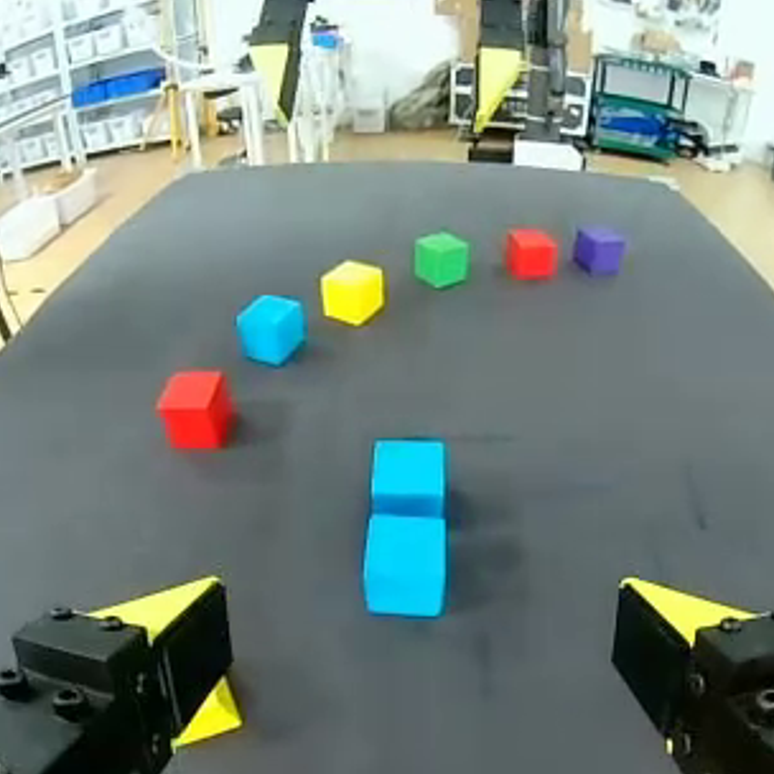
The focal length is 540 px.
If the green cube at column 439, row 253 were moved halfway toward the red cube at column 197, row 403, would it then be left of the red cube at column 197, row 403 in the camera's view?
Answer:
no
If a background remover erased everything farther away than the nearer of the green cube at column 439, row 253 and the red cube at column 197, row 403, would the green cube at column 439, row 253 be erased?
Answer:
yes
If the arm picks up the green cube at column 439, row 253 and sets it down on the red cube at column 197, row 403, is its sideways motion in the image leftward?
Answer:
yes
